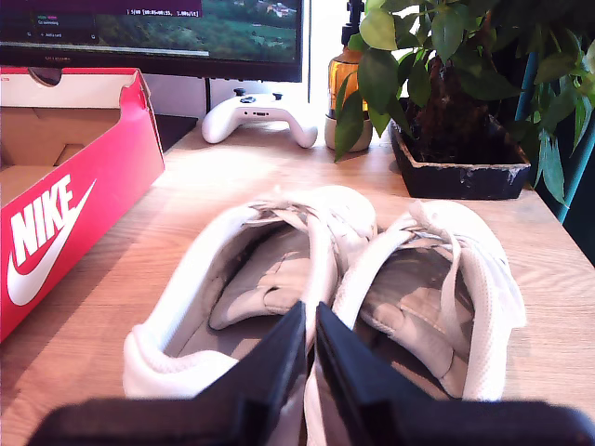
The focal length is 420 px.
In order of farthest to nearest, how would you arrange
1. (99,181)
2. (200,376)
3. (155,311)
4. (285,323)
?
(99,181)
(155,311)
(200,376)
(285,323)

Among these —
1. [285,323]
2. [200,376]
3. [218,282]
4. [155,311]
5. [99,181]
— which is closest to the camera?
[285,323]

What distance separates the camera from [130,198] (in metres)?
0.406

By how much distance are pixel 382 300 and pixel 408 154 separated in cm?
24.4

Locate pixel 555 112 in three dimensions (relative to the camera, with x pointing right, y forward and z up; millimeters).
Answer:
(257, 433, 113)

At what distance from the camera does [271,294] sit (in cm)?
25.5

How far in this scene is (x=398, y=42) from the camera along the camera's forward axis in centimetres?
40.3

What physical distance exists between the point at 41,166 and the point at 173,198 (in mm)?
153

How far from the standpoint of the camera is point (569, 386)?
10.11 inches

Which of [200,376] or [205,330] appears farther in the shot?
[205,330]

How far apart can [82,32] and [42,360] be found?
341 millimetres

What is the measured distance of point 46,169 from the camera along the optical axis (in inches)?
18.21

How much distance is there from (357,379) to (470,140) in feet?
1.513

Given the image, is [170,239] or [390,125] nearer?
[170,239]

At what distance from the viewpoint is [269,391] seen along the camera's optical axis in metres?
0.080

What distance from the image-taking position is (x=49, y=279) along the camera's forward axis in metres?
0.311

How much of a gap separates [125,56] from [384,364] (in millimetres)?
461

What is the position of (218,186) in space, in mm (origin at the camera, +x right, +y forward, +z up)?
(-96, 477, 42)

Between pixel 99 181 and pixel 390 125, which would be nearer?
pixel 99 181

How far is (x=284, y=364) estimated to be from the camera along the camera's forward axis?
91mm

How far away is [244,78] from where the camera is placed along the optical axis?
0.436 meters

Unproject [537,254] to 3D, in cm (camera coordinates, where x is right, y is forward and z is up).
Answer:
(20.1, 36.4, -2.7)

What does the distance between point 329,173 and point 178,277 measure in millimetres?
301
